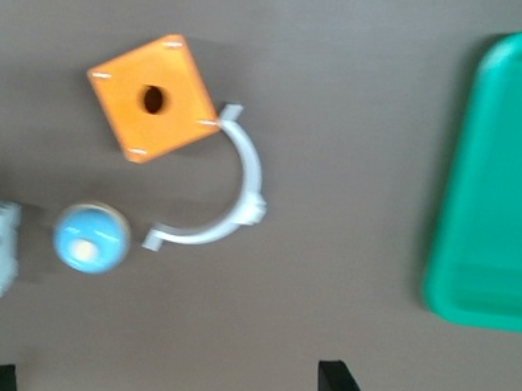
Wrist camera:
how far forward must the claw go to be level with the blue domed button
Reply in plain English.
Approximately 285 mm.
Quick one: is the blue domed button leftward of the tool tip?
Yes
